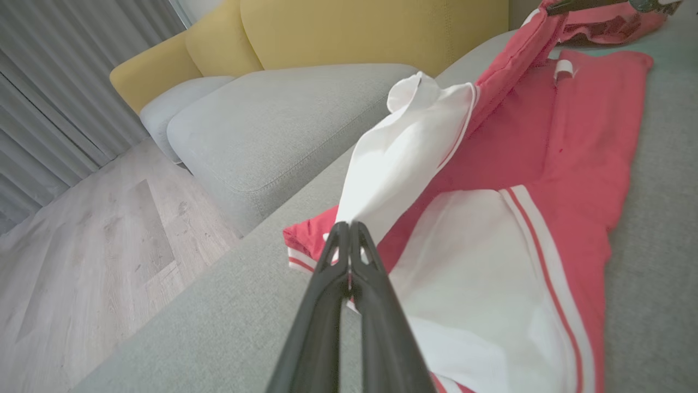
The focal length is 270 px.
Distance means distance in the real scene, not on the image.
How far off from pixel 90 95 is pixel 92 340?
2715mm

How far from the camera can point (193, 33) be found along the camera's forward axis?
176.9cm

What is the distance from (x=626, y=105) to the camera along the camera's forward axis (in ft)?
0.75

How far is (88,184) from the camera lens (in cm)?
234.1

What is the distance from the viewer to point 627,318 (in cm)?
13.8

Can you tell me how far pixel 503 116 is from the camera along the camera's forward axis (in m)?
0.27

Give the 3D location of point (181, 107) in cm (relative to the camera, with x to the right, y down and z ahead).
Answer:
(-84.1, -50.3, 131.7)

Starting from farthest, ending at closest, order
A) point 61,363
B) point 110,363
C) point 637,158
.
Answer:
point 61,363
point 110,363
point 637,158

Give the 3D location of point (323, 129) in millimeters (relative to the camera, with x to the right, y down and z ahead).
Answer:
(-52, -159, 539)

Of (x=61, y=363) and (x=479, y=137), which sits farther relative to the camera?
(x=61, y=363)

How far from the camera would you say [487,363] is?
5.44 inches

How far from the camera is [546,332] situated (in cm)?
13.6

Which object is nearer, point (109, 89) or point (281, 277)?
point (281, 277)

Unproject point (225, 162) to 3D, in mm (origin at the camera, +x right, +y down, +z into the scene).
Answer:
(-272, -99, 585)

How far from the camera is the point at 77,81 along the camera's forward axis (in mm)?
2324

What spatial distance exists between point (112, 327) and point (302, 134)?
95.0 cm

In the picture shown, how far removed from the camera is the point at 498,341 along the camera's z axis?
142 mm

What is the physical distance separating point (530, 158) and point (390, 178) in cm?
17.6

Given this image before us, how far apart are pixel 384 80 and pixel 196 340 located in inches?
23.55

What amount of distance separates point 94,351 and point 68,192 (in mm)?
2555

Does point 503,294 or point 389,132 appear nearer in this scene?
point 389,132

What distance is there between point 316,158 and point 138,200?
64.33 inches

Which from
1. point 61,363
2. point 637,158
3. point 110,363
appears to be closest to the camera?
point 637,158
